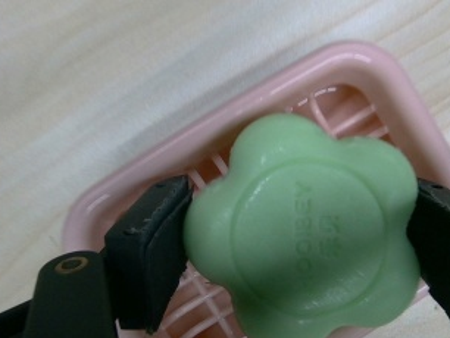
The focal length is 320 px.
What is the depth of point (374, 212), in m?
0.07
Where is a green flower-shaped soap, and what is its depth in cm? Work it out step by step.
Pixel: (294, 237)
Opposite edges: (184, 234), (405, 230)
Apparent span = √((405 − 184)² + (234 − 230)²) = 221 px
Physical span ≈ 5.3 cm
Distance from the camera = focal length × physical span / apparent span = 320 × 5.3 / 221 = 7.7 cm
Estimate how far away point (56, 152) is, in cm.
12.8
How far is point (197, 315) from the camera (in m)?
0.13
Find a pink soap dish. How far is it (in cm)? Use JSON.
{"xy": [344, 87], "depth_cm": 11.8}
